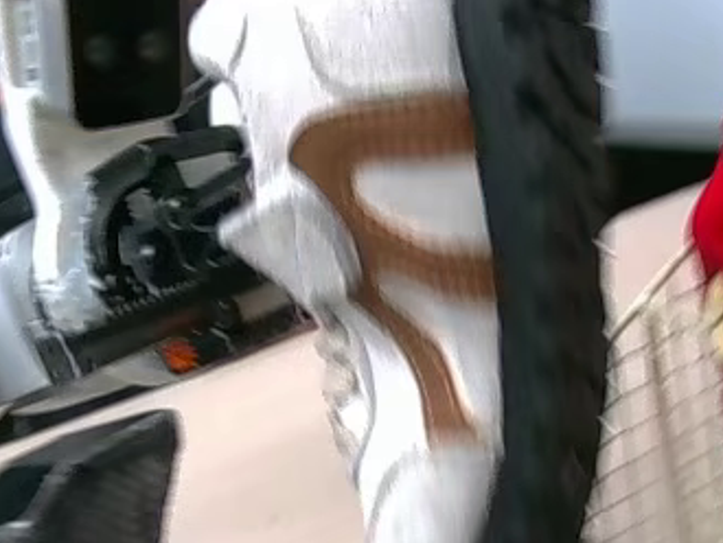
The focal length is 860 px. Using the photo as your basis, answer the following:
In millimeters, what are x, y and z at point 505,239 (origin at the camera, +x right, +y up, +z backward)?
(22, 5, -130)

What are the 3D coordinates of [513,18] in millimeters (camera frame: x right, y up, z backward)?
(21, 35, -121)

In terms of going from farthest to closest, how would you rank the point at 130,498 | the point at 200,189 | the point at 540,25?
the point at 200,189 → the point at 540,25 → the point at 130,498

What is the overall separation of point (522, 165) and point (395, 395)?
0.157 ft

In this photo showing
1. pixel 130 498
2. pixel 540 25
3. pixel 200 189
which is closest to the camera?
pixel 130 498

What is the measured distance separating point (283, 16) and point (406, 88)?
2.7cm

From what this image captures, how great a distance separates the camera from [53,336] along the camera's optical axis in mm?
268

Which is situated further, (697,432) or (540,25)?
(697,432)

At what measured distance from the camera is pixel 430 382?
0.471ft

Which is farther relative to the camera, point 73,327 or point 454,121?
point 73,327

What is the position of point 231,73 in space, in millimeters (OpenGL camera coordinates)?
(-23, 35, -159)

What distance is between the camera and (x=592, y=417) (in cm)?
12.9

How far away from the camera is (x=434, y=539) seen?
0.14 m

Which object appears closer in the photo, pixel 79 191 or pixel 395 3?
pixel 395 3

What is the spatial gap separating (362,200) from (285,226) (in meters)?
0.02

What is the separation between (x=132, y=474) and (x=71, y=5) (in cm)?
17.4

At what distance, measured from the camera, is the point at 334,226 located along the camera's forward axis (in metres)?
0.15

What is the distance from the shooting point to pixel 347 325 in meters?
0.16

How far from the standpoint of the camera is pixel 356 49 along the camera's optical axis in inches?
5.51

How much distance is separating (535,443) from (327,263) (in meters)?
0.05

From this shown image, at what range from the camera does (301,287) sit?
0.528 ft

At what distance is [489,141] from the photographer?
0.13 m
